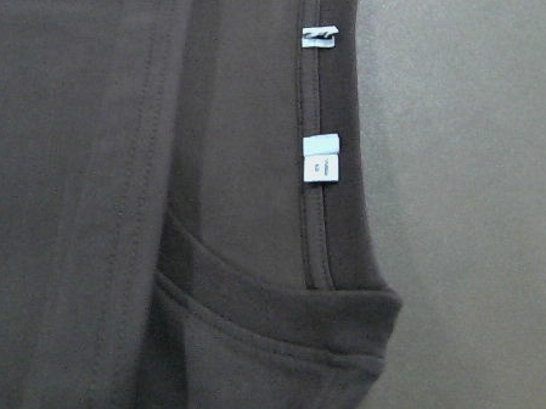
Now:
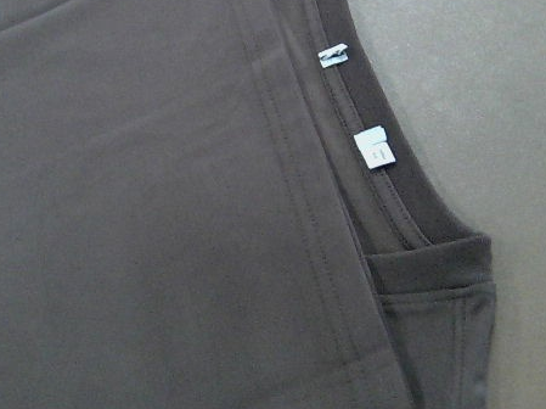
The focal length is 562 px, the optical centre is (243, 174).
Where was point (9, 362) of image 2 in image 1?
out of view
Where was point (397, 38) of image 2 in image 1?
[395, 49]
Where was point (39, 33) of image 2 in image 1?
out of view
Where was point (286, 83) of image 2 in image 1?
[253, 42]
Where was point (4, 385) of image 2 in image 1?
out of view
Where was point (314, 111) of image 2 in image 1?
[272, 87]
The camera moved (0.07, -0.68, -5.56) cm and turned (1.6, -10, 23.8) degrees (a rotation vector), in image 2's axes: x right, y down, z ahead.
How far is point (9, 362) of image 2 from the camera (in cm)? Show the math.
Same point in image 1: out of view, so can't triangulate
Estimated depth ≈ 28.0 cm
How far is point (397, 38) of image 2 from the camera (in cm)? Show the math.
Same point in image 1: (395, 49)
Lens distortion: small
With the camera's turn undone = (395, 49) rotated by (-1.6, 10, -23.8) degrees = (437, -15)
Disparity in y = -15 − 38 = -53 px
Pixels from centre = -15 − 174 = -189 px
Depth = (focal length × move down − pixels from centre × move ahead) ÷ disparity = (562 × (-0.68) − (-189) × (-5.56)) ÷ (-53) = (-382.16 − 1050.84) ÷ (-53) = -1433 ÷ (-53) = 27.0 cm
